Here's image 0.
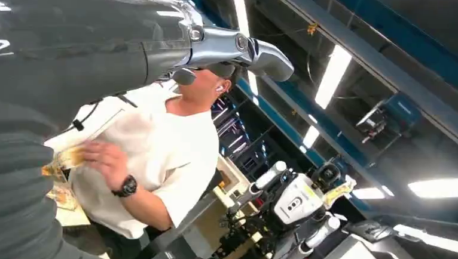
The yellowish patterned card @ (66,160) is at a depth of 0.65 m.
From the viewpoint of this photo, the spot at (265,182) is 2.08 m away.
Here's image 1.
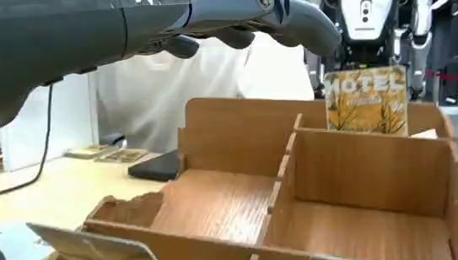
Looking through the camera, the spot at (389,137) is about 0.23 m away.
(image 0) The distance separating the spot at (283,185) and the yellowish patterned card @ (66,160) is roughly 1.69 m.
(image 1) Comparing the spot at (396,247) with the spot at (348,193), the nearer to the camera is the spot at (396,247).
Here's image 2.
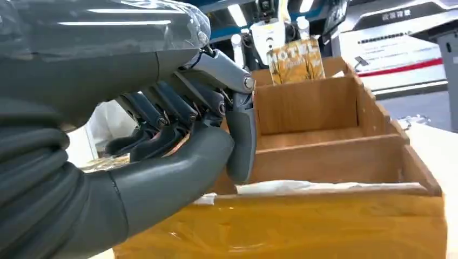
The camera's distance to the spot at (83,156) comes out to 0.61 m.
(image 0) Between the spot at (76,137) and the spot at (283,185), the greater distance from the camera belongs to the spot at (283,185).
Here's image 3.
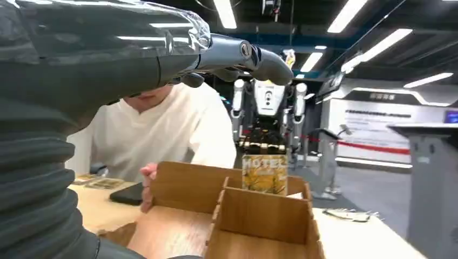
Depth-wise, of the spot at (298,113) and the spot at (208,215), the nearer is the spot at (208,215).
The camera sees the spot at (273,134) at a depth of 2.20 m.
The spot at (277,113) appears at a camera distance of 2.10 m.
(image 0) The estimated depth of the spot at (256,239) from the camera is 2.13 m.
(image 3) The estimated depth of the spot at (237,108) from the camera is 2.19 m.
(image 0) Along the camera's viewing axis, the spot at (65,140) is 0.63 m out.
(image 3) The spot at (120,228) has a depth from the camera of 0.24 m.
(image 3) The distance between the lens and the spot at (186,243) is 0.25 m.
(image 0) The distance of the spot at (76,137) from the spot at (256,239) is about 1.83 m.
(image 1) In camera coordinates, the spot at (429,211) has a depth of 0.24 m.
